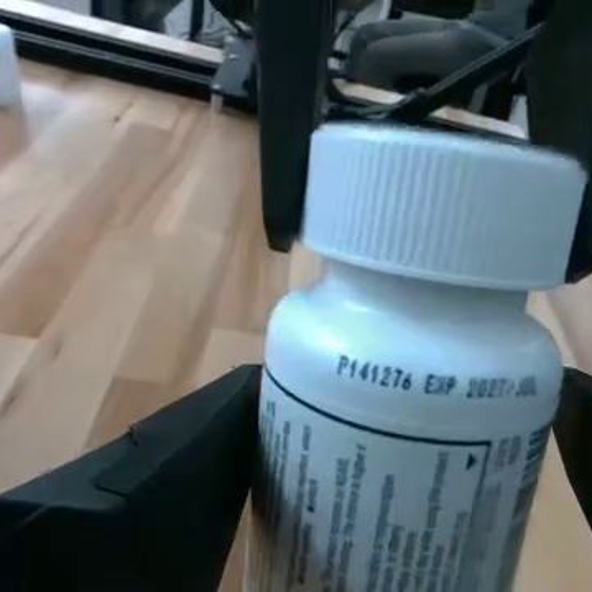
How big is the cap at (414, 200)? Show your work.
Physical size: about 4.3 cm
Edge pixels: (308, 183), (574, 227)
Apparent size = sqrt((574 - 308)^2 + (227 - 183)^2) = 270 px
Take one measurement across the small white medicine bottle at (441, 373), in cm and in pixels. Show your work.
Physical size: about 4.8 cm
Edge pixels: (265, 351), (558, 388)
Apparent size = sqrt((558 - 265)^2 + (388 - 351)^2) = 295 px
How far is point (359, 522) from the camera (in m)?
0.08
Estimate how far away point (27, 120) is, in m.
0.46
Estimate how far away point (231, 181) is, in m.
0.48
